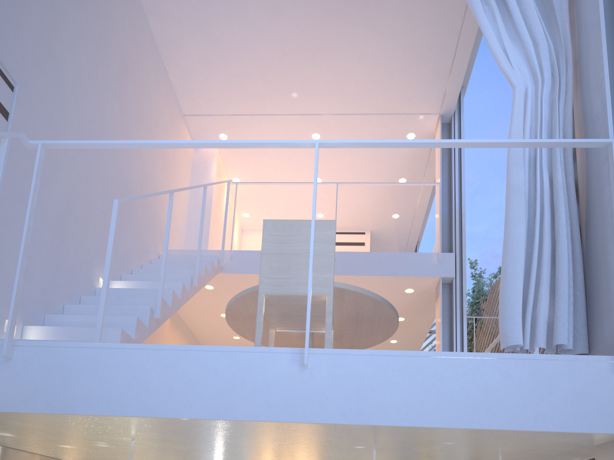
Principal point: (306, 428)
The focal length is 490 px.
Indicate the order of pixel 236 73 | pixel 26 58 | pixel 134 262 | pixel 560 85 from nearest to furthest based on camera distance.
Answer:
pixel 560 85
pixel 26 58
pixel 134 262
pixel 236 73

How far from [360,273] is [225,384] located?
2271 mm

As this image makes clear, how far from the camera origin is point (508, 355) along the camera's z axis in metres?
1.03

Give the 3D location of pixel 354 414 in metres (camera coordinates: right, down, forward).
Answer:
(0.10, -0.03, 1.03)

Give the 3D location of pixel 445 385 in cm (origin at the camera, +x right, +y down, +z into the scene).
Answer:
(29, -9, 103)

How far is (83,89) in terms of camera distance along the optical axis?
2.12 meters

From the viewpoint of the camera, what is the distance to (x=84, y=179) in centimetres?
215

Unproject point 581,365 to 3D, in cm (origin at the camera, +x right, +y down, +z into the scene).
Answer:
(57, -13, 102)

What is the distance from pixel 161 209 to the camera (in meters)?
3.06

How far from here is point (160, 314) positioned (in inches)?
80.7

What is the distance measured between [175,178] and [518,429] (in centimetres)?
311

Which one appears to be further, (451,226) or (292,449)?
(451,226)

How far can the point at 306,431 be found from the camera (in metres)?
1.13

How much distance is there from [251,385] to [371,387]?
0.26 m

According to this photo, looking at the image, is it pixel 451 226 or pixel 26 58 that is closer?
pixel 26 58

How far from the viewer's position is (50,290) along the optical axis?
6.34ft

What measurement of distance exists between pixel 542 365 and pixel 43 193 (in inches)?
73.7

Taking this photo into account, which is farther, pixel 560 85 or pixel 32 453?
pixel 32 453

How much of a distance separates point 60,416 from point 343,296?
877 millimetres

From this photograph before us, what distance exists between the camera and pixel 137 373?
1.08m

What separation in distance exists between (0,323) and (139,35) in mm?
2023

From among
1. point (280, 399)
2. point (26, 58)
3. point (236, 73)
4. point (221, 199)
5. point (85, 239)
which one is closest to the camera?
point (280, 399)

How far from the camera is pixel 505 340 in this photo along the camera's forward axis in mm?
1149
